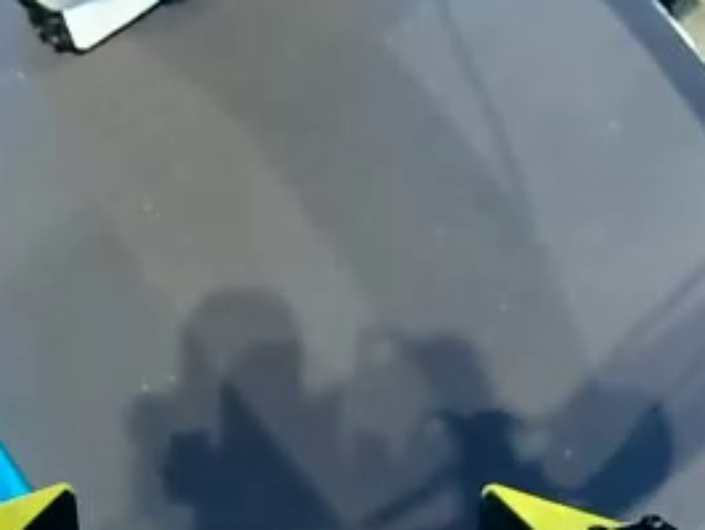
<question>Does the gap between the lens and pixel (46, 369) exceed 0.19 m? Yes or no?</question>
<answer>yes</answer>
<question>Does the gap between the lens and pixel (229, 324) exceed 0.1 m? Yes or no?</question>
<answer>yes</answer>
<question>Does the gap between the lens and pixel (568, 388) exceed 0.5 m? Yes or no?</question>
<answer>no</answer>
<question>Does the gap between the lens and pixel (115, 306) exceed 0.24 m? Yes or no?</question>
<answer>yes</answer>
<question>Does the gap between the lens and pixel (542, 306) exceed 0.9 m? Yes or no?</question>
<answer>no</answer>
